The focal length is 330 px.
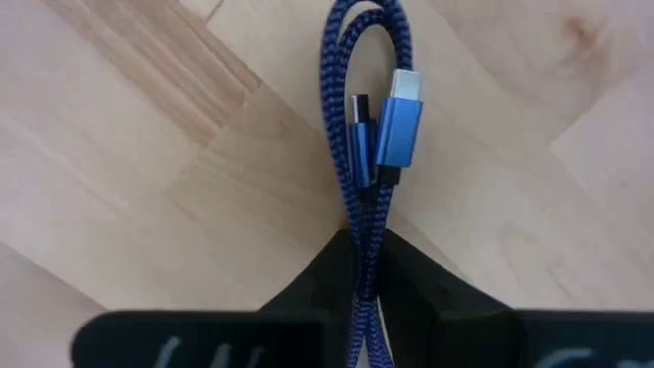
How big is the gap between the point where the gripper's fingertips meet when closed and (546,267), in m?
0.066

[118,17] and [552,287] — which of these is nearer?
[118,17]

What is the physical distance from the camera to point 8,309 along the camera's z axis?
11.2 cm

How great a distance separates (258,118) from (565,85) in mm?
92

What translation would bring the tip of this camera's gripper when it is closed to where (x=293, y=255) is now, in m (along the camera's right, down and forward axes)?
(-0.022, 0.005, 0.001)

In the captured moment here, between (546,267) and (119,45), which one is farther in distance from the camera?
(546,267)

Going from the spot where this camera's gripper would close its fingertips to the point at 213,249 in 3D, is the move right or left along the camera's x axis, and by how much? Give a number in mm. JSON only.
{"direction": "left", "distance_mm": 49}

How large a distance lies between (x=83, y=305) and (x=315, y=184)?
3.59 inches

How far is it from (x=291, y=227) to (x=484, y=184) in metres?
0.063

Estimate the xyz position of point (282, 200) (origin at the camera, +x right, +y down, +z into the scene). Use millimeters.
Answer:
(-15, 5, 105)

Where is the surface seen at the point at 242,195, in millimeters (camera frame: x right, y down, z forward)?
(-27, 3, 104)

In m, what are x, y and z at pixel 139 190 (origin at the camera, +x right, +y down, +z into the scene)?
(-0.059, 0.002, 0.102)

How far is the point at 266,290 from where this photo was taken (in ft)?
0.372

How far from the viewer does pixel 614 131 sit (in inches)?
4.00

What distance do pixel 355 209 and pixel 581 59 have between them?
7.9 cm

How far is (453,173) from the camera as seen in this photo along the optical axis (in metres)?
0.104

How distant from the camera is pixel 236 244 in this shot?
0.355 ft

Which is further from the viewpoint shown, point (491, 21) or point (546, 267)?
point (546, 267)

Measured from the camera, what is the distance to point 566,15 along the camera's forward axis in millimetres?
92

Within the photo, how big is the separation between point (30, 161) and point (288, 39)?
86mm

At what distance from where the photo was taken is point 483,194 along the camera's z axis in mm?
106

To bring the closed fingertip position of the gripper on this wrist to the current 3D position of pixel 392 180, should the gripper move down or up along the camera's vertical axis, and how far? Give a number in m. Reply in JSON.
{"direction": "up", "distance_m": 0.020}

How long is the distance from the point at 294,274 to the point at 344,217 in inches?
1.05

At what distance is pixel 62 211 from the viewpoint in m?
0.103

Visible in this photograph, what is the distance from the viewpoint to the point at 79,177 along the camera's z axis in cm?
10.0
